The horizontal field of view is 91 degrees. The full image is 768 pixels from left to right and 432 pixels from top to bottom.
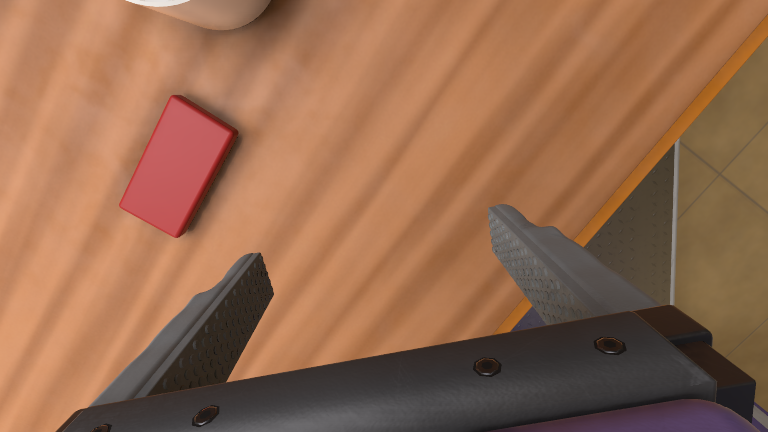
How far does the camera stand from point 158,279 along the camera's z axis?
1.272 ft

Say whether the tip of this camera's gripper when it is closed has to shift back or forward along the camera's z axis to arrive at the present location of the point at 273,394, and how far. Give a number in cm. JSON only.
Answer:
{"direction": "back", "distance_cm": 11.6}

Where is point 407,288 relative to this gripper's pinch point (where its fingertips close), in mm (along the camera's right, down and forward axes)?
(28, 58, 211)

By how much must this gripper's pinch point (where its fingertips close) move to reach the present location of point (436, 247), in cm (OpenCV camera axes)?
(5.6, 1.4, 19.7)

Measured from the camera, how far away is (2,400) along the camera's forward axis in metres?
0.430

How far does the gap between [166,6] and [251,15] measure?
0.088m

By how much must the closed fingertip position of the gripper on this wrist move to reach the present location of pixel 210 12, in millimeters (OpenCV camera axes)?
(-115, -156, 71)

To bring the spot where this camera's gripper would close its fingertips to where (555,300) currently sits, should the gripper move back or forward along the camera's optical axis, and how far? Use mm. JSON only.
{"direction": "back", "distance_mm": 72}

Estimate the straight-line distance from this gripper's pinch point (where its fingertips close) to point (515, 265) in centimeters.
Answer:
6.6

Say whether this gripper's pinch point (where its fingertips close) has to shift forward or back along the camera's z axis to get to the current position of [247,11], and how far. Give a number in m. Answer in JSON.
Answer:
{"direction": "forward", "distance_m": 0.104}

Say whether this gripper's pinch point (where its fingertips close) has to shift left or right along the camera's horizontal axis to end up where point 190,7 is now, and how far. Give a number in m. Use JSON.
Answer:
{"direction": "left", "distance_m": 0.118}

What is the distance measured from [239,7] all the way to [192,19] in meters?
0.034

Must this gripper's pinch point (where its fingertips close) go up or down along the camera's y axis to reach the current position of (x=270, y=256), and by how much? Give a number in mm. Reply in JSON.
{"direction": "down", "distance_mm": 23}

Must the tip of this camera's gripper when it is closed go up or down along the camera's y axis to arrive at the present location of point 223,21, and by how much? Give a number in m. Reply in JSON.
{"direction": "up", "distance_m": 0.165}

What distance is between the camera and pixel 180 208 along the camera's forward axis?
0.347 meters

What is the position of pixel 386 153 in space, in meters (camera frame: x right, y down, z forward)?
(0.002, -0.058, 0.353)

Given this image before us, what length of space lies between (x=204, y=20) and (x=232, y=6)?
25 mm

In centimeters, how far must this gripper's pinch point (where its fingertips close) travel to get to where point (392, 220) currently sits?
18.9

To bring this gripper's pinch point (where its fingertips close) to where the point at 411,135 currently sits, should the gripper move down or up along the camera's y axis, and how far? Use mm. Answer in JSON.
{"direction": "up", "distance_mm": 92}

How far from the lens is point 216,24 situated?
0.951 feet
